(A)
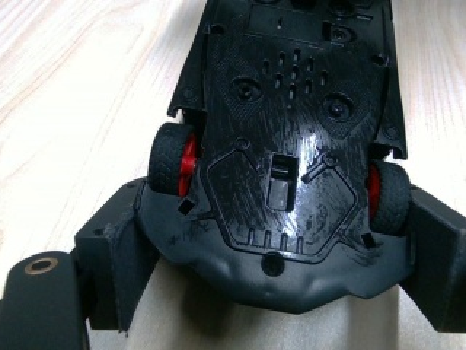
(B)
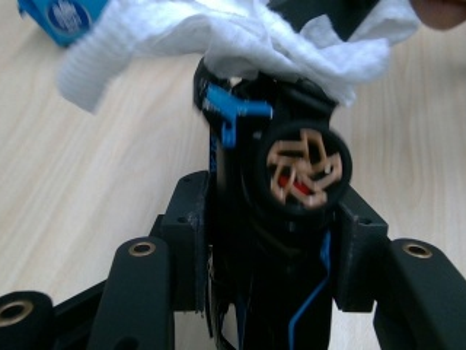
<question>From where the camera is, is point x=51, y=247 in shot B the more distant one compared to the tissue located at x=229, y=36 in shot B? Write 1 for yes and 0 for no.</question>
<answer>1</answer>
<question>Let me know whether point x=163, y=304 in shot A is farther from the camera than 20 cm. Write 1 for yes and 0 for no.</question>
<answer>0</answer>
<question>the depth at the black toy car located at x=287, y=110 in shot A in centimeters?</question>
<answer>Depth: 8.0 cm.</answer>
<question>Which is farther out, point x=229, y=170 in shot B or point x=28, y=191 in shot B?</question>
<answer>Point x=28, y=191 in shot B is farther.</answer>
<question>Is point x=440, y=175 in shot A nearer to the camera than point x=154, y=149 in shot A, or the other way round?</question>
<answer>That's point x=154, y=149 in shot A.</answer>
